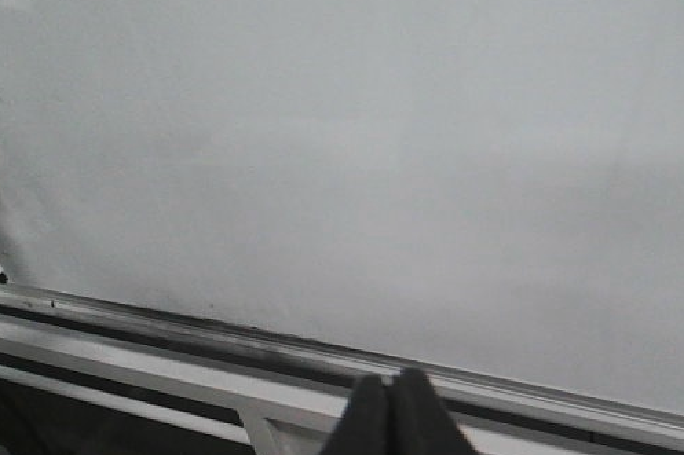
From the wrist camera, does the whiteboard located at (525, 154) show up left or right of the gripper?

Right.

tcp to the whiteboard along the approach axis, how far

About 13 centimeters.

From the camera's perspective on the wrist, up or down to point at the whiteboard?

Up.

